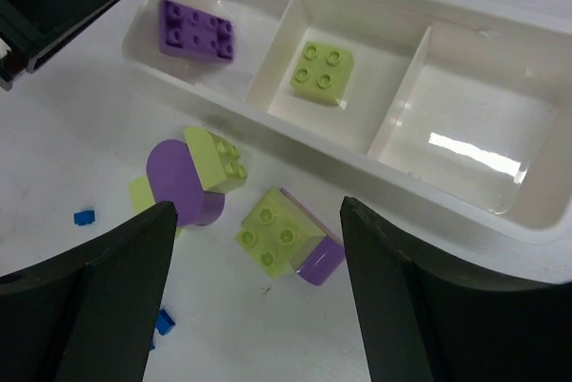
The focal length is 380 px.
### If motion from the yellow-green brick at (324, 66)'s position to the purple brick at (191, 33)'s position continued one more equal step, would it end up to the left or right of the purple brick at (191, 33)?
Left

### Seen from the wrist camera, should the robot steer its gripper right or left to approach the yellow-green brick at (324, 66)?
Right

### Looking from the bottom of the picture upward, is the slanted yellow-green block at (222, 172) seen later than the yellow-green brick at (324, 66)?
No

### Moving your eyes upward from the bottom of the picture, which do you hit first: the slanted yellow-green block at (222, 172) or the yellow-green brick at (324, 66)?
The slanted yellow-green block

